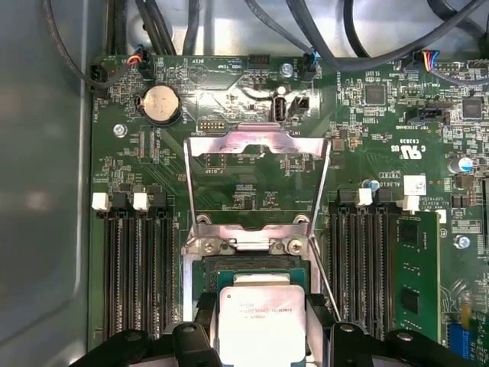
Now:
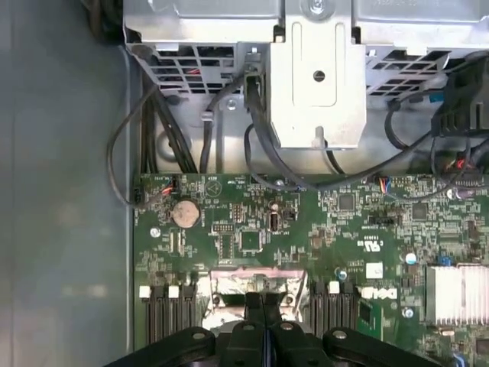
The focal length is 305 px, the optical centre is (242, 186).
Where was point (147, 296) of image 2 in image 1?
[104, 207]
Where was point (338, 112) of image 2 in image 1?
out of view
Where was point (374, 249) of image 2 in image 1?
[413, 156]
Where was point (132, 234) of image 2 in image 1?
[90, 133]
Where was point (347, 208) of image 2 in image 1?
[376, 102]
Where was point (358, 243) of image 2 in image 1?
[392, 148]
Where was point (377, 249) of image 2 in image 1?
[418, 157]
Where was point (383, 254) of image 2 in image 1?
[426, 163]
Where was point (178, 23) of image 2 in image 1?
out of view
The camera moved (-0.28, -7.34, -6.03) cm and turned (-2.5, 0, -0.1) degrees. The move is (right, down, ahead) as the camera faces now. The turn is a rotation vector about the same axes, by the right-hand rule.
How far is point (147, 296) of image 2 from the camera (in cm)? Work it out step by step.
In image 1: (104, 207)
Lens distortion: small
With the camera's turn undone = (104, 207) rotated by (2.5, 0, 0.1) degrees = (104, 193)
Shift in y = 193 - 296 = -103 px
Pixels from centre = 193 - 186 = 7 px
Depth = (focal length × move down - pixels from centre × move ahead) / shift = (305 × (-7.34) - 7 × (-6.03)) / (-103) = (-2238.7 - (-42.21)) / (-103) = -2196.49 / (-103) = 21.3 cm
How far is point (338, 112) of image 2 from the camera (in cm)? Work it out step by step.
In image 1: out of view, so can't triangulate
Estimated depth ≈ 15.1 cm
